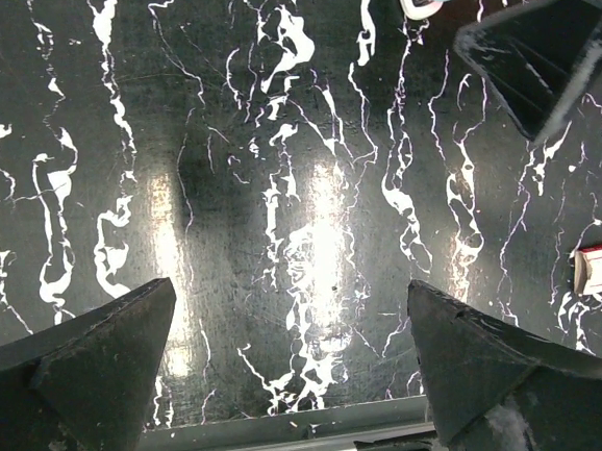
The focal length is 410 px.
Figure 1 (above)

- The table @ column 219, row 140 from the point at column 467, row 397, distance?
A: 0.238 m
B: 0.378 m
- A
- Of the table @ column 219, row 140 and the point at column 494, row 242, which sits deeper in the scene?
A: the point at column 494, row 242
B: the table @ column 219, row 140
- A
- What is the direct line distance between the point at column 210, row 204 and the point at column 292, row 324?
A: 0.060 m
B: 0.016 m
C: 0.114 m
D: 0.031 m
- C
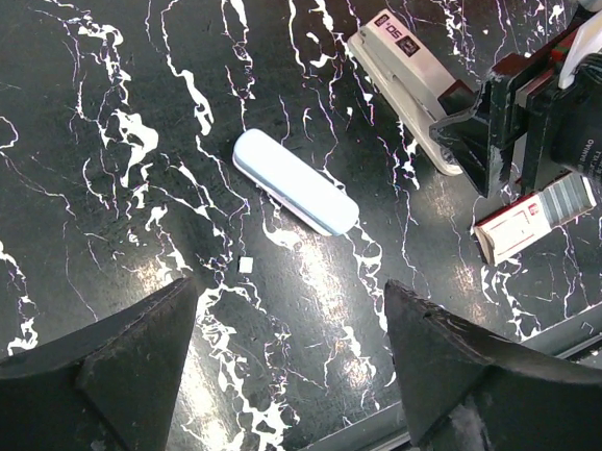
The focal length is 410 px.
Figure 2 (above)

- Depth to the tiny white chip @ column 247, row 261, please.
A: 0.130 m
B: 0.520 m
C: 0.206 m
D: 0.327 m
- D
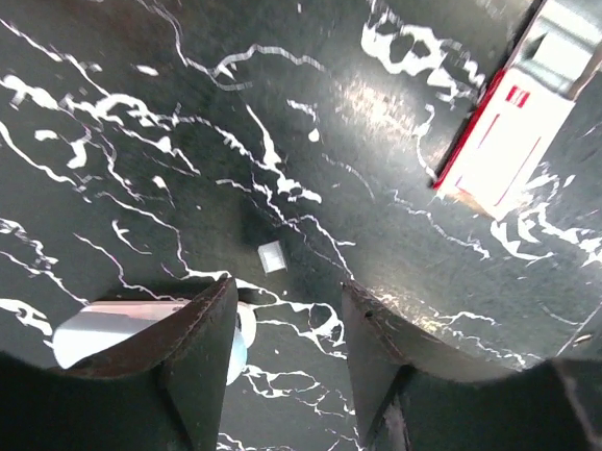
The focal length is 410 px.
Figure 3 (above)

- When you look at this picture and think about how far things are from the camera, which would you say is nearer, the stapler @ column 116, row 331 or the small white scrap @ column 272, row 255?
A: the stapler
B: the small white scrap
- A
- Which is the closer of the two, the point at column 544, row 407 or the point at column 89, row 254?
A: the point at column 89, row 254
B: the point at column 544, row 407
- B
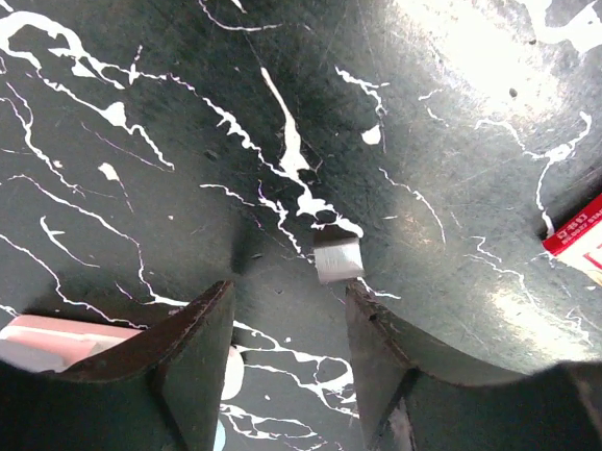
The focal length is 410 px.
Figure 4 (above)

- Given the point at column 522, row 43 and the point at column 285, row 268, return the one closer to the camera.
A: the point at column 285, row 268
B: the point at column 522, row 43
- B
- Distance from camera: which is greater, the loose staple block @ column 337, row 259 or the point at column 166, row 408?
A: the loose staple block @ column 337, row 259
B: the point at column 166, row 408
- A
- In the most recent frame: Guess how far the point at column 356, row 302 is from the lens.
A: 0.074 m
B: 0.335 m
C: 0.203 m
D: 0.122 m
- D
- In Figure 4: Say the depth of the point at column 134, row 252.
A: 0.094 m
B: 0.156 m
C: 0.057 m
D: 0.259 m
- B
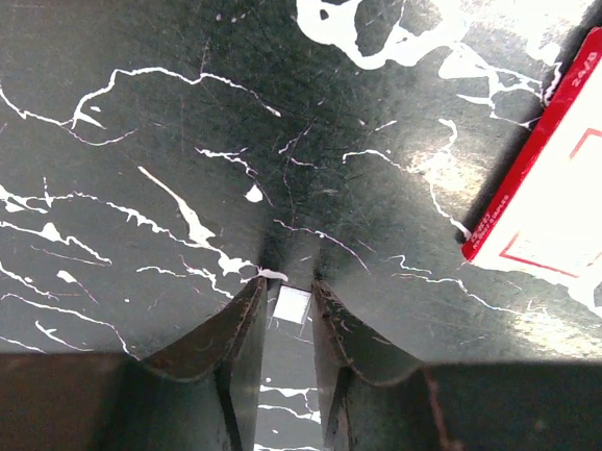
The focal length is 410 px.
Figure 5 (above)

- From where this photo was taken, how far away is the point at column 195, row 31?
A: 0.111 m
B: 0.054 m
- A
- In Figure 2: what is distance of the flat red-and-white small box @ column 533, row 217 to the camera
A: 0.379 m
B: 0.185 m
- A
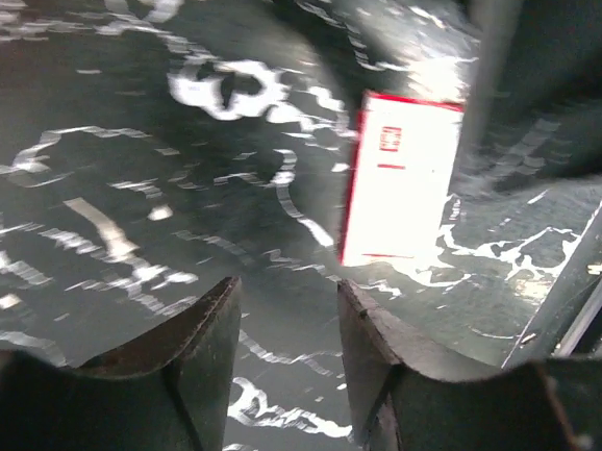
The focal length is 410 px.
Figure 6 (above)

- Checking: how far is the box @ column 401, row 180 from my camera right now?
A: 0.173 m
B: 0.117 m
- A
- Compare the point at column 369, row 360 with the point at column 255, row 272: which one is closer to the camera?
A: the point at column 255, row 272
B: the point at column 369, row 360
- B
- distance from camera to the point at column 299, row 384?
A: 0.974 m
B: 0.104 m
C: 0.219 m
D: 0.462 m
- C
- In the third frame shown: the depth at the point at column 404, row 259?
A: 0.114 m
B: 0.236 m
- B
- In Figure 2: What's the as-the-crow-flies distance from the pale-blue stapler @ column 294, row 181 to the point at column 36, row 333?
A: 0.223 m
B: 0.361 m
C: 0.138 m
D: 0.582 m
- A
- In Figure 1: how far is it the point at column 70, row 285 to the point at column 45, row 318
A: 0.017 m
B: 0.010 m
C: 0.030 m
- C
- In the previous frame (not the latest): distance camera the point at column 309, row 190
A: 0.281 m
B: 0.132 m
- B
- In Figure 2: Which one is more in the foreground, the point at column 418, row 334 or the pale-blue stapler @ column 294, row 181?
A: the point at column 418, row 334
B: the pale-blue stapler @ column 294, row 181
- A
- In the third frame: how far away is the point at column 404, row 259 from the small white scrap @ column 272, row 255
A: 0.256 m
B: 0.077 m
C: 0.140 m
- B
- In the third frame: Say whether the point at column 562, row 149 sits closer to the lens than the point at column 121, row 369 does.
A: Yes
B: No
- B
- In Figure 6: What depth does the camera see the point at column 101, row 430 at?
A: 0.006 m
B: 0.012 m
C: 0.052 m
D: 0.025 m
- C
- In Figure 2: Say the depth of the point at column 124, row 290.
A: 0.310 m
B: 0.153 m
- A
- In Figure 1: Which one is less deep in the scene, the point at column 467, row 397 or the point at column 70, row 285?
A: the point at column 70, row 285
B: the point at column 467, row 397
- B
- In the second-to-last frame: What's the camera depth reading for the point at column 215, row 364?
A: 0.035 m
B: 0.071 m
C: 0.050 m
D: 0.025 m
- B
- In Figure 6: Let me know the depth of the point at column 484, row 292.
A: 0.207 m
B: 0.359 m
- A
